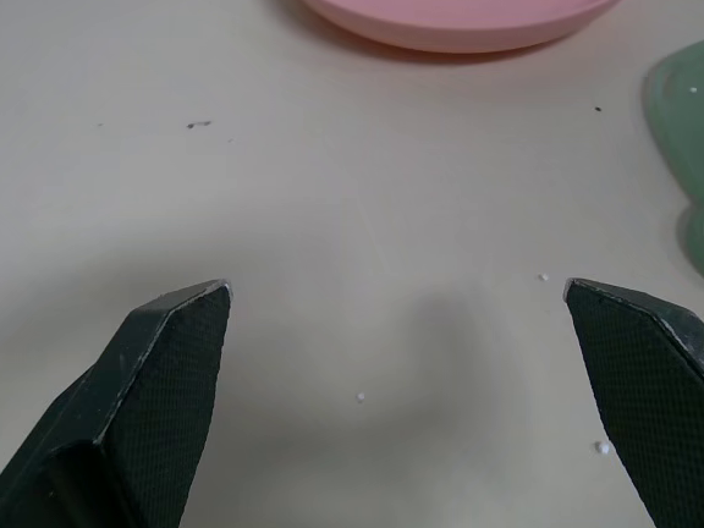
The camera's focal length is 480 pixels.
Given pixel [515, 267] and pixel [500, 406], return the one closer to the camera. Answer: pixel [500, 406]
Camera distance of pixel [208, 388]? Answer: 8.7 centimetres
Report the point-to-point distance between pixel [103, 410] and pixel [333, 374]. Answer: 7.8 centimetres
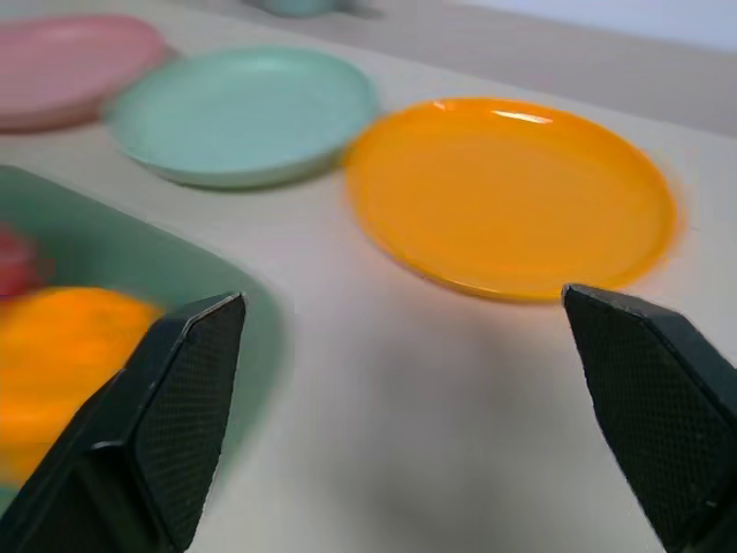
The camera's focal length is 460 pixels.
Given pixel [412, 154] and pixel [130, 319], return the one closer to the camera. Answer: pixel [130, 319]
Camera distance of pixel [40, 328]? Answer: 15.3 centimetres
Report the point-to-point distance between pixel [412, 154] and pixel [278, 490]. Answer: 22.8 centimetres
